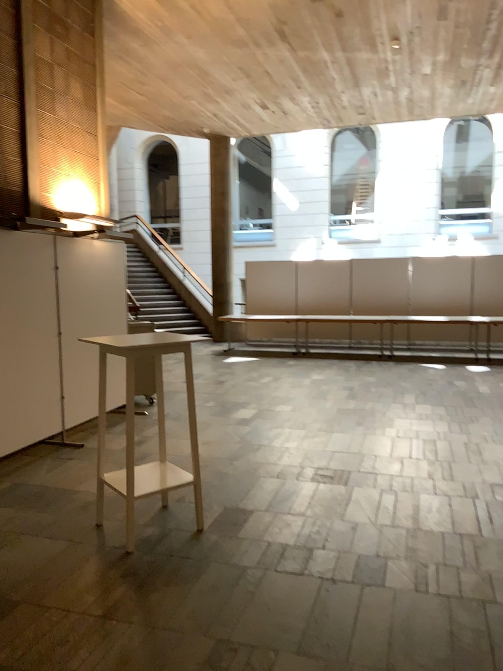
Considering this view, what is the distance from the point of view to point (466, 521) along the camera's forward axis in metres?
3.50

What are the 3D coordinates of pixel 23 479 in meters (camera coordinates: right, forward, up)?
(-1.73, 4.27, -1.16)

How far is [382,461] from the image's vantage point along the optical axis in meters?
4.58

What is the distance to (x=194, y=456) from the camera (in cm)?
341

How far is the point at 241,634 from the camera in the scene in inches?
94.6

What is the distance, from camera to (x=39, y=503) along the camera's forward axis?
381 centimetres

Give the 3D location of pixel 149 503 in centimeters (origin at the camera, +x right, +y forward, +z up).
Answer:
(-68, 374, -117)

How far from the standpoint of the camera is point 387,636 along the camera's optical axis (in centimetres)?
238

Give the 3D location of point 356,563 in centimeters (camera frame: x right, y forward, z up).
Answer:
(57, 299, -126)

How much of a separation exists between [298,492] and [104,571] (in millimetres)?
1521

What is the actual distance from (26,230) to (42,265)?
0.33 metres

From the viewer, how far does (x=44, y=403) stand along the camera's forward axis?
195 inches

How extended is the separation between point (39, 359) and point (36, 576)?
2332 millimetres

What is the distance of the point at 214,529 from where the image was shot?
3.40 metres

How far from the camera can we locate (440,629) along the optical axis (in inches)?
95.8

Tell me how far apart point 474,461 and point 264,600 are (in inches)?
101

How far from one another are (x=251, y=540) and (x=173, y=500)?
0.74m
